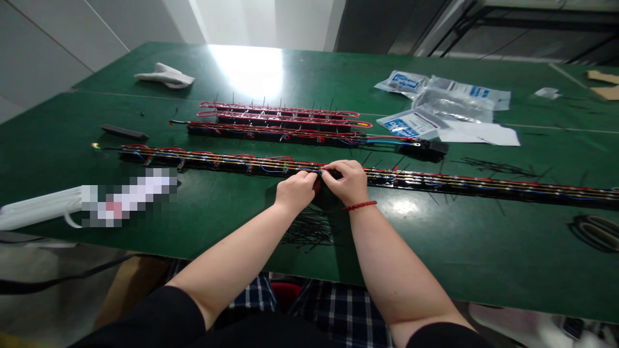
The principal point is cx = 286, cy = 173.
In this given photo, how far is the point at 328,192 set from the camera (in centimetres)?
35.2

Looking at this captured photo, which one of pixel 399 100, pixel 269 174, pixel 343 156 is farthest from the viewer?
pixel 399 100

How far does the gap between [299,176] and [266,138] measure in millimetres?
213

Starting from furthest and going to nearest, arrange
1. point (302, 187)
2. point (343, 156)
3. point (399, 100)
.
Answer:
point (399, 100), point (343, 156), point (302, 187)

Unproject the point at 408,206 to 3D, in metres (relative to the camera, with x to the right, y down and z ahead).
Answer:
(0.271, 0.097, 0.346)

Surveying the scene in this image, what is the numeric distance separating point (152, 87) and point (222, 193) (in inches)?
28.08

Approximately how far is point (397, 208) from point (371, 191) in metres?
0.07

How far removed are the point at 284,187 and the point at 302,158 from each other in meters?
0.15

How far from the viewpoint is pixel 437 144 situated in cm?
39.7

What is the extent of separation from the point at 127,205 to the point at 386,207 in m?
0.61

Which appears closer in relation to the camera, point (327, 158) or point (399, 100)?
point (327, 158)

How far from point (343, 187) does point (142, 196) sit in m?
0.48

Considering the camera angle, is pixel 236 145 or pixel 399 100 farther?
pixel 399 100

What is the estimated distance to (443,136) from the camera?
466 mm

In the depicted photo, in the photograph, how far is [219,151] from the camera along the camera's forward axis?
1.454 ft

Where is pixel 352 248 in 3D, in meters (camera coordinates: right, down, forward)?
(0.125, 0.193, 0.300)

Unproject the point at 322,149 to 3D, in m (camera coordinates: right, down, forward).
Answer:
(0.101, -0.092, 0.443)

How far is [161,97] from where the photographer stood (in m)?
0.59

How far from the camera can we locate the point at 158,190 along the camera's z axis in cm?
39.7

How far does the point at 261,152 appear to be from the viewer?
0.44m

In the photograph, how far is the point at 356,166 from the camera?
1.017 ft

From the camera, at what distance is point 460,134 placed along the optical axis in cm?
47.3
